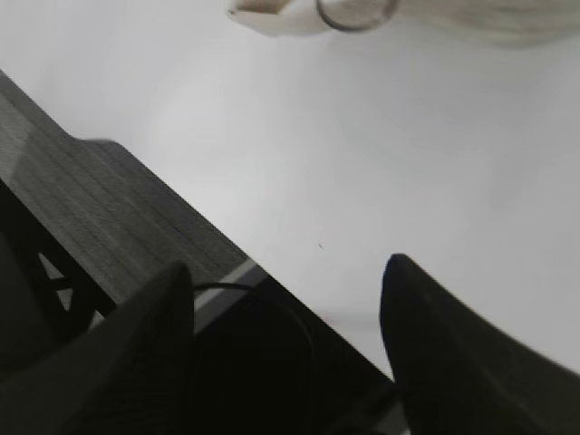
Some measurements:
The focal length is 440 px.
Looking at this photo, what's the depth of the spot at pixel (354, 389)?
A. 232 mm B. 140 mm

A

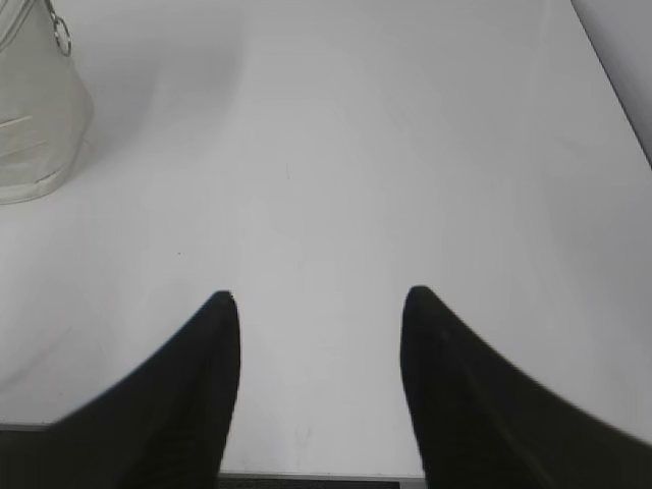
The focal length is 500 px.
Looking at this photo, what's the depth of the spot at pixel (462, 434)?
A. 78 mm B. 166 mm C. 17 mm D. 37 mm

A

